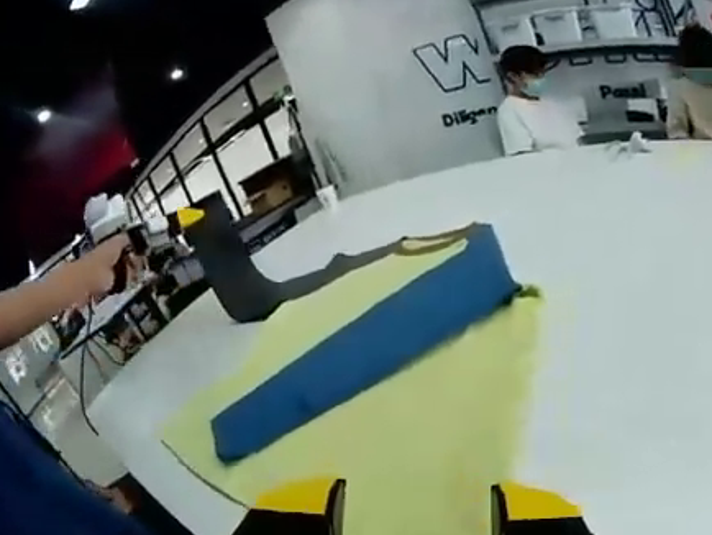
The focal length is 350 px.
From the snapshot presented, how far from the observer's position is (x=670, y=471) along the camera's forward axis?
3.61 inches

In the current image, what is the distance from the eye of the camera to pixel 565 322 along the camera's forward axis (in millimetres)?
235

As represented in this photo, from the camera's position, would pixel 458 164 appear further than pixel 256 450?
Yes

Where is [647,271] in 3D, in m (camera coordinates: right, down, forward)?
(0.268, -0.009, 0.240)

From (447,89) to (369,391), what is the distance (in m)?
2.874

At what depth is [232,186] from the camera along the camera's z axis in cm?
462.1

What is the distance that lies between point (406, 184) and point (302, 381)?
1006 millimetres

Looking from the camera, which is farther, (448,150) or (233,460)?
(448,150)

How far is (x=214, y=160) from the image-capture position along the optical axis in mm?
4505

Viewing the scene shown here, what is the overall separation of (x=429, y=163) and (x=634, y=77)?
194.2 cm

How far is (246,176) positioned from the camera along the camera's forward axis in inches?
175.43

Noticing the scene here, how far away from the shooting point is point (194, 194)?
494.5 centimetres

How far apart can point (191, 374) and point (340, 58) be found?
2985mm

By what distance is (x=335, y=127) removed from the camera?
296.9 centimetres

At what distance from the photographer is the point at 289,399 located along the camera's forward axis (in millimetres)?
290

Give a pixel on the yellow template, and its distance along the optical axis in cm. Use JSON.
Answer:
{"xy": [430, 432], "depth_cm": 19.5}

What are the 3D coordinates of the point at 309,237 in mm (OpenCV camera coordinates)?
(-134, -88, 985)
